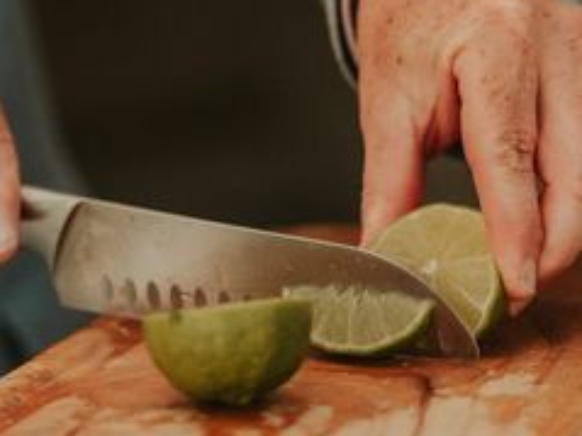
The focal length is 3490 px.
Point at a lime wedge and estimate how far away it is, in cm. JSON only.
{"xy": [230, 349], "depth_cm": 106.3}
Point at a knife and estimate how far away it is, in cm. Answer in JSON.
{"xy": [198, 264], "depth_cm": 115.7}
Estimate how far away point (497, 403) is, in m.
1.09
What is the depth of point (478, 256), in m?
1.16
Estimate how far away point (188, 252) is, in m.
1.15
